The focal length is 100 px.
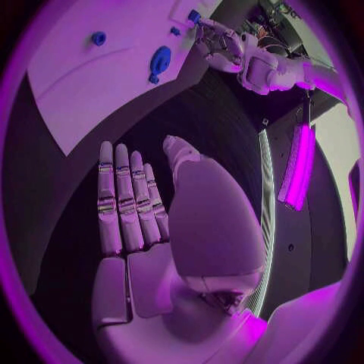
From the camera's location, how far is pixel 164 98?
387 millimetres

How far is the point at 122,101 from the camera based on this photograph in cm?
18.5

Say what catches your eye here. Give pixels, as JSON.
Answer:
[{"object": "task board", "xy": [90, 84]}, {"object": "knob", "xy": [160, 61]}]

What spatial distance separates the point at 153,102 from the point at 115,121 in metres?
0.176

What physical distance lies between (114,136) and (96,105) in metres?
0.144

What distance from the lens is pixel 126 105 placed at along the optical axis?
0.704ft

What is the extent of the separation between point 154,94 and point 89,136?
0.782 ft

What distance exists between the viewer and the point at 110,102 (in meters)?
0.157

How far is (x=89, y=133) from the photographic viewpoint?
0.514ft

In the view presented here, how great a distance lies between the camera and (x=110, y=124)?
0.208 metres

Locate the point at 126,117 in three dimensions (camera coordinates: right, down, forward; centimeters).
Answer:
(-15.1, -14.9, 25.2)

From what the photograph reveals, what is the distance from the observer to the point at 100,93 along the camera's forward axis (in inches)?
4.63

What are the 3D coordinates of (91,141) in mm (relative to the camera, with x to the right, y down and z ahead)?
(-197, -73, 176)

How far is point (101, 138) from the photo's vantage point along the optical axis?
206 millimetres

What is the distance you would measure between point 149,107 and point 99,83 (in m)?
0.259
